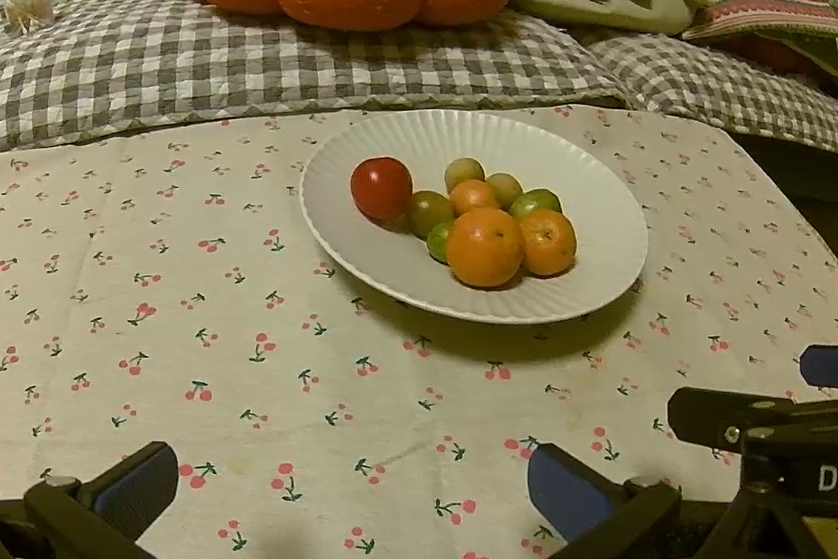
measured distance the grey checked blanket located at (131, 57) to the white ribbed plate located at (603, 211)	41.1 centimetres.
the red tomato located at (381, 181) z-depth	30.4 centimetres.
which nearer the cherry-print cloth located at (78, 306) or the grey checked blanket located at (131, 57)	The cherry-print cloth.
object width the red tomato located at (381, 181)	3.6 centimetres.
